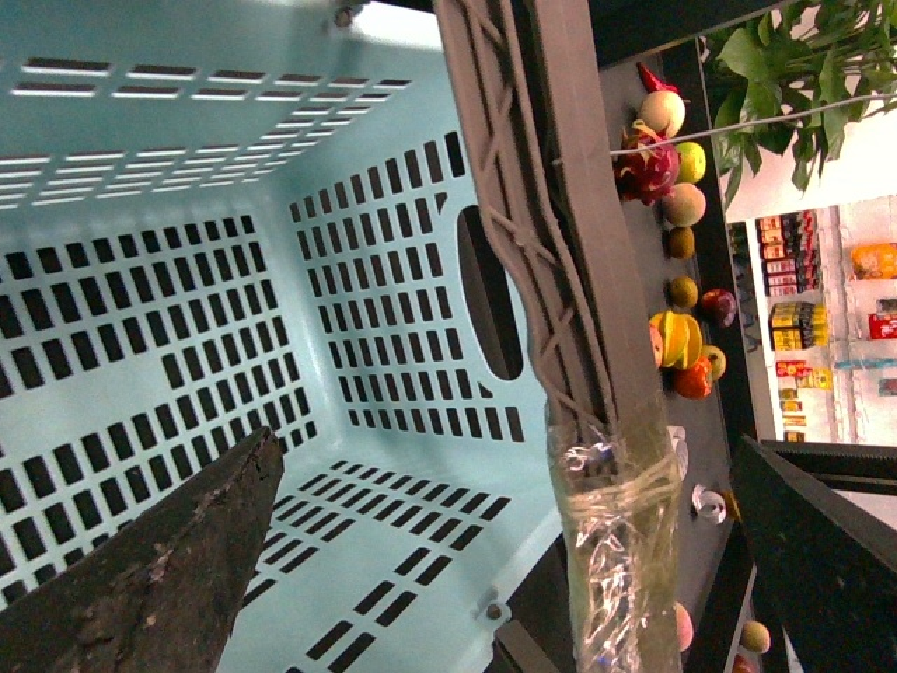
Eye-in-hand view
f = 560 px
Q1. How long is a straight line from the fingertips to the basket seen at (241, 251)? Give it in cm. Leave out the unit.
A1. 33.4

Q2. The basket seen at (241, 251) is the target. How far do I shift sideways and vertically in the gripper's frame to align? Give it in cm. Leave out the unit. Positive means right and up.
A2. (-15.3, -7.1)

